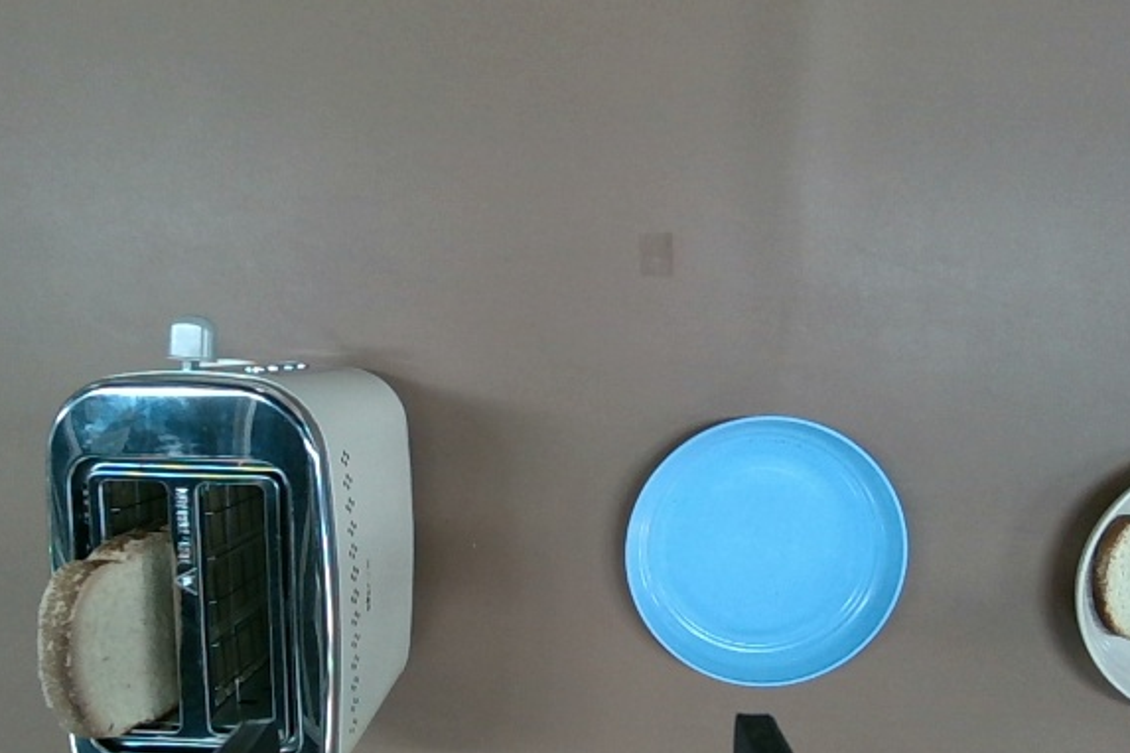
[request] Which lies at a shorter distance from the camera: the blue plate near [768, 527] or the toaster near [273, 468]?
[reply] The toaster
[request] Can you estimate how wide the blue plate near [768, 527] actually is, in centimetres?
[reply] About 20 centimetres
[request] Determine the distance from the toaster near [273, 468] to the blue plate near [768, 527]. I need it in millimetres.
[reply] About 344 millimetres
